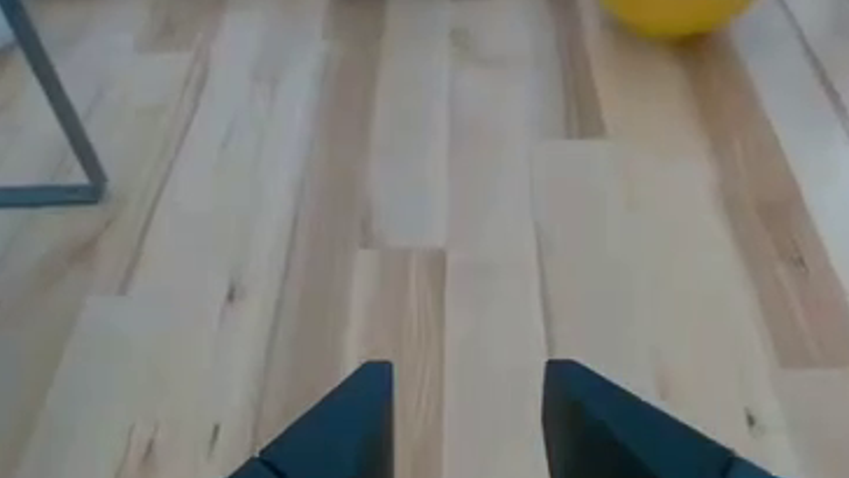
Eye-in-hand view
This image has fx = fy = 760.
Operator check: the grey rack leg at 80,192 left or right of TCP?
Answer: Left
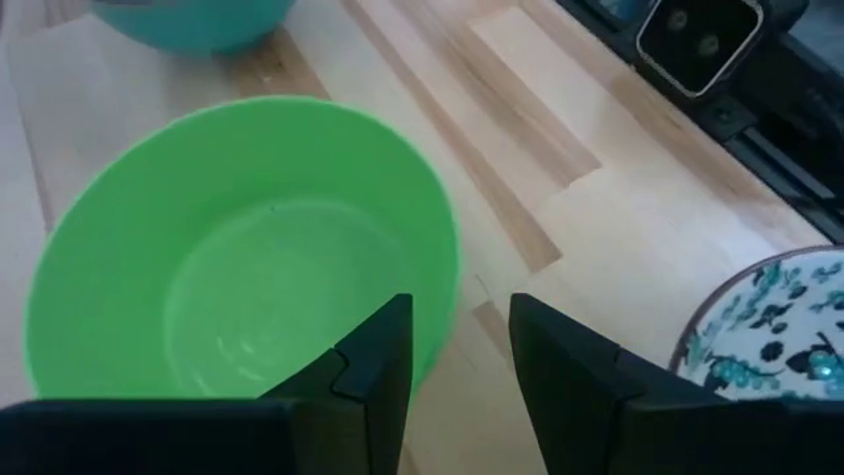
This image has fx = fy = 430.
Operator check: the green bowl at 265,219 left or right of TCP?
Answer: Left
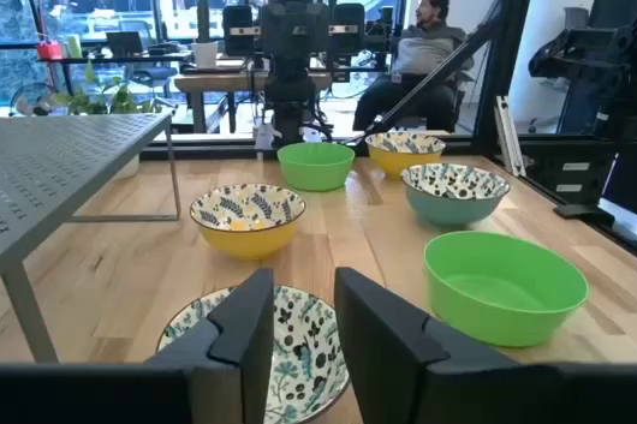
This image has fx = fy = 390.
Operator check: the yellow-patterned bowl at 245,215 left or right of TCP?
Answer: Left
